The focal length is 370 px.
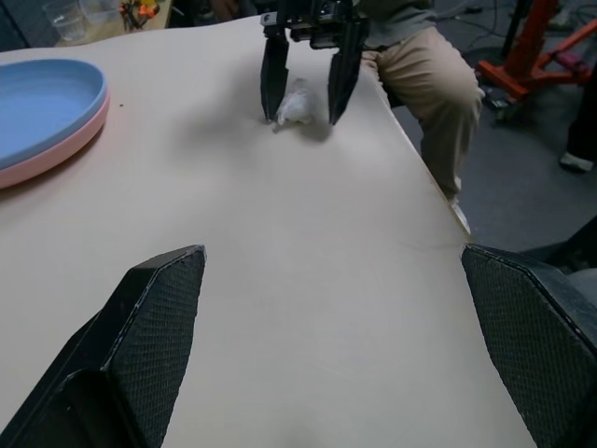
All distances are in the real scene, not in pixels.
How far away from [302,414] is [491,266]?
0.113m

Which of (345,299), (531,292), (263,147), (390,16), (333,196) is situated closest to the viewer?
(531,292)

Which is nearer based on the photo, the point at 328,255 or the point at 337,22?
the point at 328,255

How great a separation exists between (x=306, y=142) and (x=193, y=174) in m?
0.093

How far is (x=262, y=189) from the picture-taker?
263mm

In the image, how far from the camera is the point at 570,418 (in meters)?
0.061

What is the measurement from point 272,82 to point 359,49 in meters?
0.081

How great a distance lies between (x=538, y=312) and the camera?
6.9 cm

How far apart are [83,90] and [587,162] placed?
5.064 ft

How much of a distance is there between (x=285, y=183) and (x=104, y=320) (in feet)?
0.688

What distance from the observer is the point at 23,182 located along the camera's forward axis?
0.293 metres

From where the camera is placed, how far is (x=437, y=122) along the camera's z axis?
2.991 ft

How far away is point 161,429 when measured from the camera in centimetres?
7.1

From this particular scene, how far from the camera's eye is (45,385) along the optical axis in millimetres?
55

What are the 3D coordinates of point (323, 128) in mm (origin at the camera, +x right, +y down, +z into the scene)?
(21, -83, 311)

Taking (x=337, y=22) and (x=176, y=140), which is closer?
(x=337, y=22)

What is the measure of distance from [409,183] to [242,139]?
143mm

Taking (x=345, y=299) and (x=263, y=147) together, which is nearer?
(x=345, y=299)

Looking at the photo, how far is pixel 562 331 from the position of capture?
6.2 cm

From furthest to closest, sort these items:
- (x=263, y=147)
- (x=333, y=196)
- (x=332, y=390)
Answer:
1. (x=263, y=147)
2. (x=333, y=196)
3. (x=332, y=390)

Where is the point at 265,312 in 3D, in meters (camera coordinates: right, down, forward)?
(-0.018, 0.046, 0.196)

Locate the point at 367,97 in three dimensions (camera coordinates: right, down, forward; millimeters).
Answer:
(64, -120, 340)

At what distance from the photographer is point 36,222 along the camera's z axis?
25.9 cm
